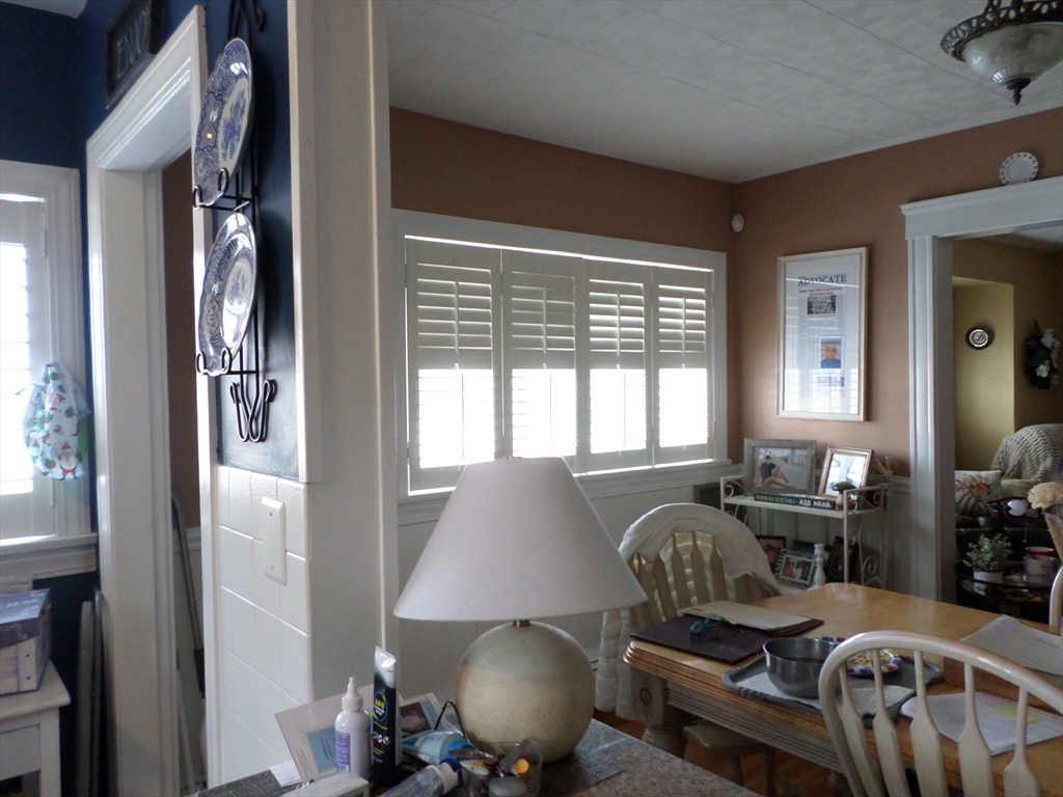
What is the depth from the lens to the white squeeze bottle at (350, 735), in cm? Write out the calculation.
Edge pixels: (352, 676), (352, 773)
Real size across the line of sight: about 13.1 cm
Apparent size = 773 - 676 = 97 px
Focal length: about 770 px
Distance = focal length * real size / apparent size = 770 * 13.1 / 97 = 104.0 cm
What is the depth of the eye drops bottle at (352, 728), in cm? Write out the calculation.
Edge pixels: (352, 677), (352, 773)
Real size across the line of sight: about 13.1 cm
Apparent size = 773 - 677 = 96 px
Distance = focal length * real size / apparent size = 770 * 13.1 / 96 = 105.1 cm
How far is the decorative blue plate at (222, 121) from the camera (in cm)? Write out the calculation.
Edge pixels: (238, 37), (210, 206)
Real size across the line of sight: about 27.2 cm
Apparent size = sqrt((238 - 210)^2 + (206 - 37)^2) = 171 px
Distance = focal length * real size / apparent size = 770 * 27.2 / 171 = 122.5 cm
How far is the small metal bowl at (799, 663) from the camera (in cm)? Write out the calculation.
Edge pixels: (763, 646), (835, 646)
Real size across the line of sight: about 15.3 cm
Apparent size = 835 - 763 = 72 px
Distance = focal length * real size / apparent size = 770 * 15.3 / 72 = 163.6 cm
